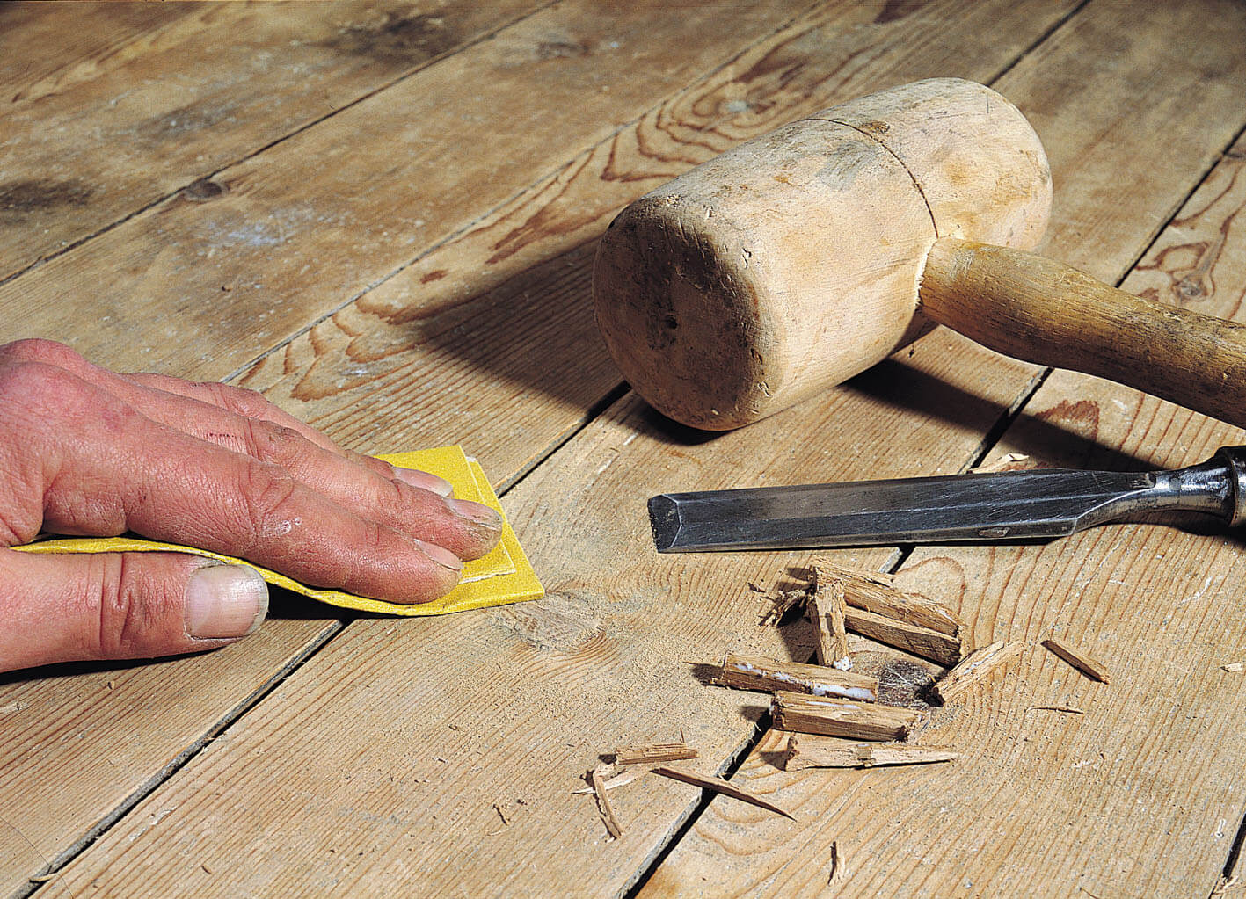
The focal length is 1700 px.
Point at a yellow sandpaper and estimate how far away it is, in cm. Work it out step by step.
Pixel: (469, 591)
Edges: (14, 547), (522, 550)
Apparent span = √((522 - 14)² + (550 - 547)²) = 508 px
Actual span ≈ 11.7 cm
Distance = focal length · actual span / apparent span = 1700 · 11.7 / 508 = 39.2 cm
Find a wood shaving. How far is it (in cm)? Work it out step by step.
Pixel: (720, 788)
Edges: (657, 767), (795, 818)
Apparent span = √((795 - 657)² + (818 - 767)²) = 147 px
Actual span ≈ 3.0 cm
Distance = focal length · actual span / apparent span = 1700 · 3.0 / 147 = 34.7 cm
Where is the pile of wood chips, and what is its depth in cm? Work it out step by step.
Pixel: (837, 689)
Edges: (579, 790), (1058, 640)
Apparent span = √((1058 - 579)² + (790 - 640)²) = 502 px
Actual span ≈ 10.7 cm
Distance = focal length · actual span / apparent span = 1700 · 10.7 / 502 = 36.2 cm
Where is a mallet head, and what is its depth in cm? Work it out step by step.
Pixel: (810, 247)
Edges: (615, 358), (1027, 123)
Apparent span = √((1027 - 615)² + (358 - 123)²) = 474 px
Actual span ≈ 11.8 cm
Distance = focal length · actual span / apparent span = 1700 · 11.8 / 474 = 42.3 cm
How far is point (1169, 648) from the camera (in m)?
0.376
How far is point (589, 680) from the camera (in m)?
0.367
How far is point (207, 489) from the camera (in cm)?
35.2
